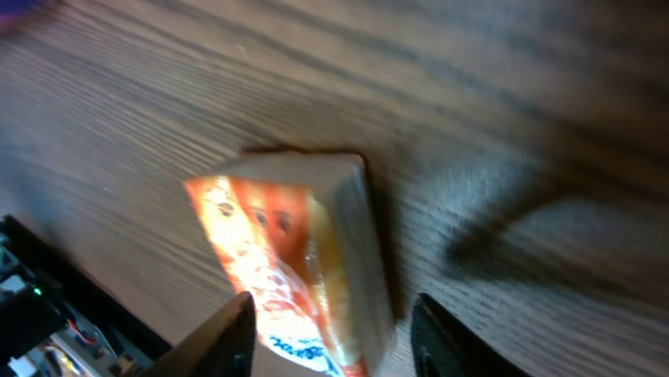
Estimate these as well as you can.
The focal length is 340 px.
The 3D distance between the orange carton at <298, 226> and pixel <133, 278> comes to 0.270 m.
The depth of the orange carton at <298, 226> is 0.082 m.
Along the camera's viewing axis, pixel <370, 229> is 0.099 m out.
Of pixel <181, 127> and pixel <133, 278>, the one farther from the camera is pixel <133, 278>.
The distance of pixel <470, 62> from pixel <405, 150> is about 0.026 m.
From the lens, pixel <498, 178> is about 0.077 m away.
